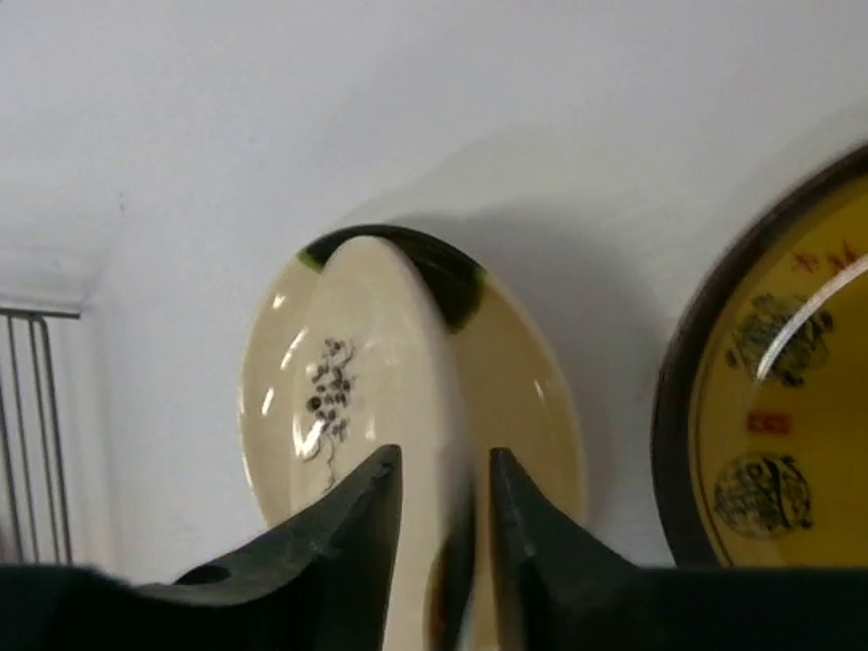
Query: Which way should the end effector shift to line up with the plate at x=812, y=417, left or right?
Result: right
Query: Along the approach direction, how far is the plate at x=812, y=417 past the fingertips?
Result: ~1 centimetre
